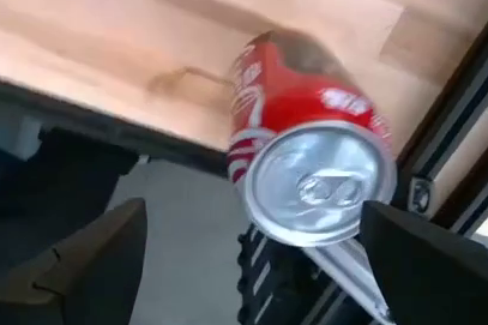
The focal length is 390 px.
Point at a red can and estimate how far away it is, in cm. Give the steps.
Location: (311, 164)
Endpoints: (229, 175), (370, 102)
Size in the image = sqrt((370 - 229)^2 + (175 - 102)^2) = 159 px
Physical size ≈ 6.0 cm
Distance = focal length * physical size / size in the image = 390 * 6.0 / 159 = 14.7 cm
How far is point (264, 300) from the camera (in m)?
0.399
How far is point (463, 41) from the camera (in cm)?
24.0
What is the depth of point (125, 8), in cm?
23.3
